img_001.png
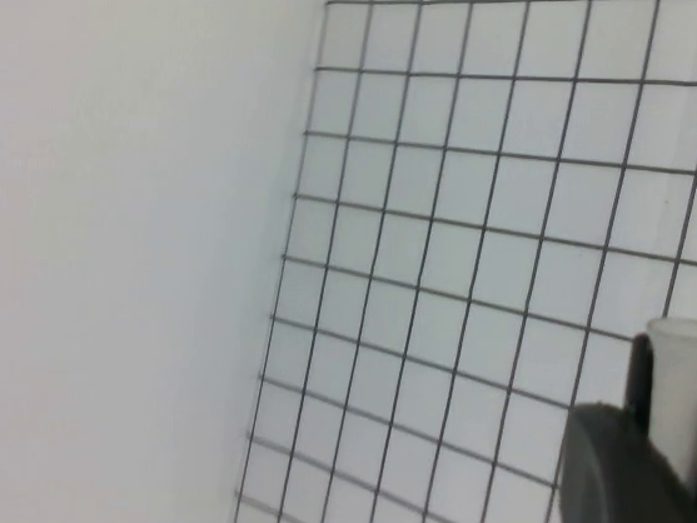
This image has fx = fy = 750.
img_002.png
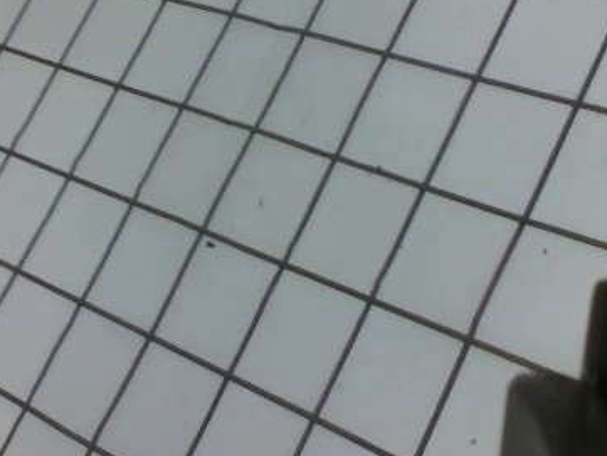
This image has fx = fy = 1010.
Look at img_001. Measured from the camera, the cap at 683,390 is 10.9 cm away.
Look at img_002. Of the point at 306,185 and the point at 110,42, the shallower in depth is the point at 306,185.
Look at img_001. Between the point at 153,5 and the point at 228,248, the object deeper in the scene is the point at 228,248.
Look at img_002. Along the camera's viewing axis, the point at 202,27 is 45.4 cm out.
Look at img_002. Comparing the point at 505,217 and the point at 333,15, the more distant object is the point at 333,15.
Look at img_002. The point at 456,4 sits 41.1 cm from the camera.
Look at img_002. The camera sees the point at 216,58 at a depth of 44.5 cm.
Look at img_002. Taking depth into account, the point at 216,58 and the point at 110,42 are 5.9 cm apart.
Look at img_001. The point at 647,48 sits 43.4 cm from the camera.
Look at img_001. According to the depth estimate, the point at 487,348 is 46.9 cm from the camera.
